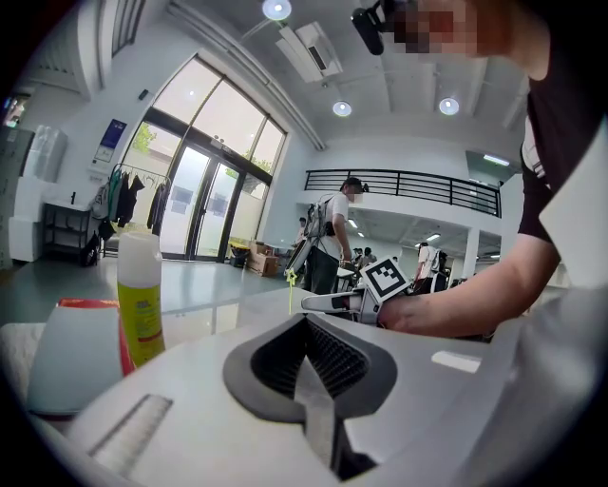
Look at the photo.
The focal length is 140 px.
Q1. How far do you reckon the surface at (x=251, y=149) is from the surface at (x=170, y=247)?
A1. around 9.9ft

Q2. How far do you reckon the surface at (x=236, y=291) is from the surface at (x=224, y=212)?
A2. around 6.5ft

Q3. How far do you reckon the surface at (x=279, y=185) is from the surface at (x=275, y=199)?
A3. around 1.5ft

